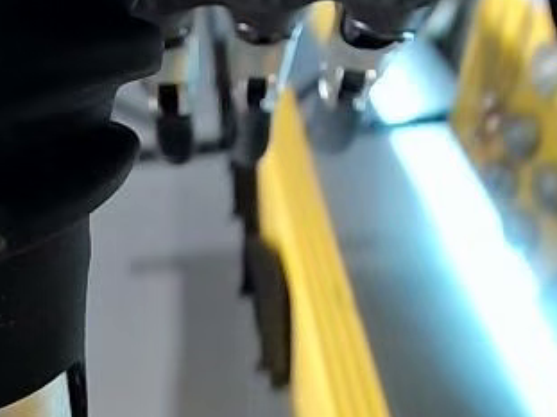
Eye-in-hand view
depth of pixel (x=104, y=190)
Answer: 6.6 cm
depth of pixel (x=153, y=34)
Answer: 7.1 cm
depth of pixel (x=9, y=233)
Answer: 5.4 cm
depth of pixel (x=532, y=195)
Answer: 95.1 cm
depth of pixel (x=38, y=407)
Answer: 7.0 cm
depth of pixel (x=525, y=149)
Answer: 95.5 cm
